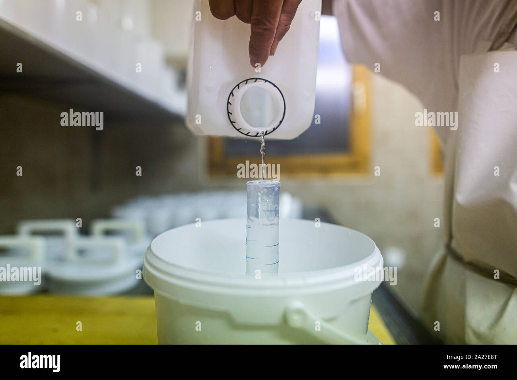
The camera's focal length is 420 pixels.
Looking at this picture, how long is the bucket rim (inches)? 8.5 in.
